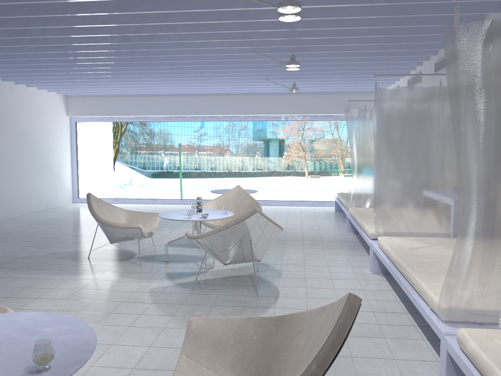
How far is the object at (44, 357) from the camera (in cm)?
139.3
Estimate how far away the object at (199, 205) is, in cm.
481.4
